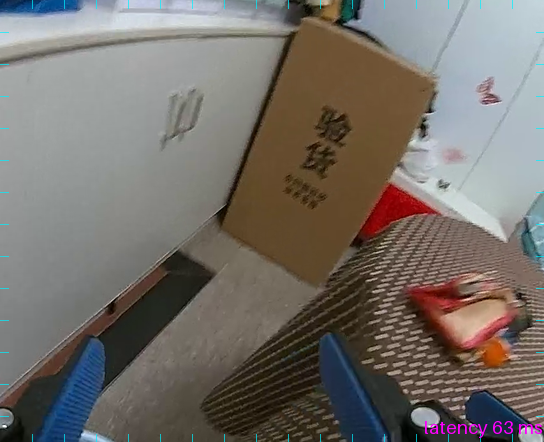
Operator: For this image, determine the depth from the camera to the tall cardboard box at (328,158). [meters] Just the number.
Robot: 1.234
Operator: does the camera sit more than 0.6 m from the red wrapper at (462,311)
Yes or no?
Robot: No
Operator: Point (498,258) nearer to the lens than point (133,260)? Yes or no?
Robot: Yes
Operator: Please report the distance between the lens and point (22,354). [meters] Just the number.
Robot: 0.642
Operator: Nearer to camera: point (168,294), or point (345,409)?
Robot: point (345,409)
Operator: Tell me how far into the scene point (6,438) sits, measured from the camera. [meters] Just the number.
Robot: 0.056
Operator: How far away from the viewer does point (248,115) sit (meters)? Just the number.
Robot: 1.171
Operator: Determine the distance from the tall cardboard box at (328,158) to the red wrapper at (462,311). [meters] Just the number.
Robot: 0.969
